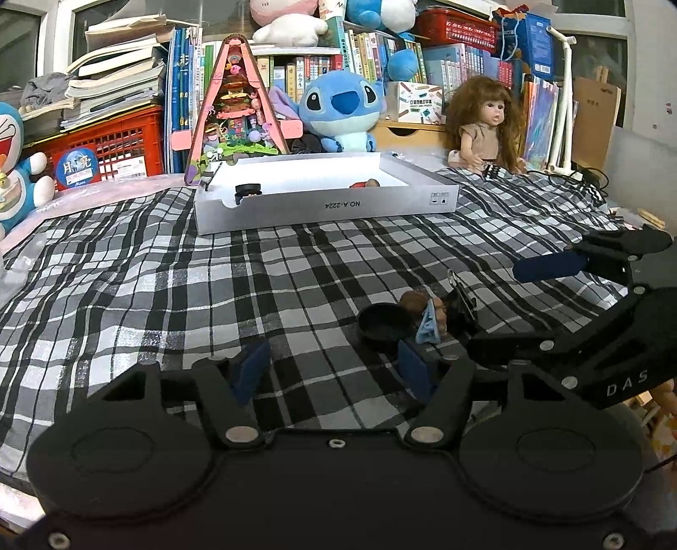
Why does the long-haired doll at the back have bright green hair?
The doll's hair is not green; it is brown.
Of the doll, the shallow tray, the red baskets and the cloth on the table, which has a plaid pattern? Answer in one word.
Cloth
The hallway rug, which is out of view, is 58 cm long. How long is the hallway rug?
The hallway rug is 58 cm long.
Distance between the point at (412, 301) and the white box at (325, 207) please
0.160m
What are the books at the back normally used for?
They are normally used for reading.
